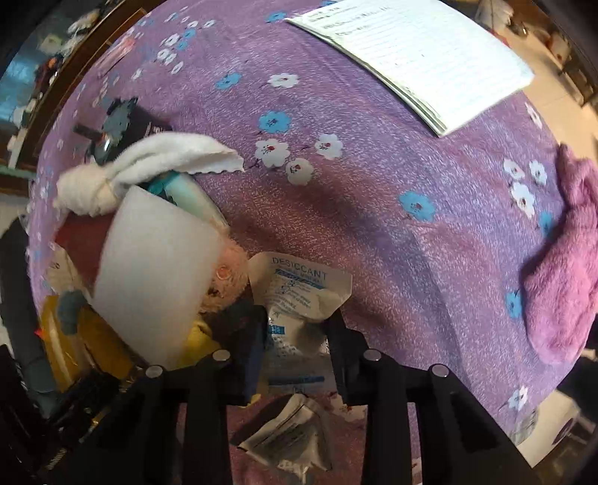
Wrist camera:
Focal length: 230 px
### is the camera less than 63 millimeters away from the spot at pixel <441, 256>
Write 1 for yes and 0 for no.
0

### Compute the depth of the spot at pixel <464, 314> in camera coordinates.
Estimated at 9.6 centimeters.

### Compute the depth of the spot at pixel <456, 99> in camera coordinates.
The spot at pixel <456, 99> sits about 9.2 centimeters away.

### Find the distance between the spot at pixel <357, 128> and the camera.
Somewhere near 11.5 centimeters.

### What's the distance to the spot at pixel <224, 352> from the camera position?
Close to 7.6 centimeters.

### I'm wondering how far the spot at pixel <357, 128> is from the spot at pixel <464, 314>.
Just about 11.9 centimeters.

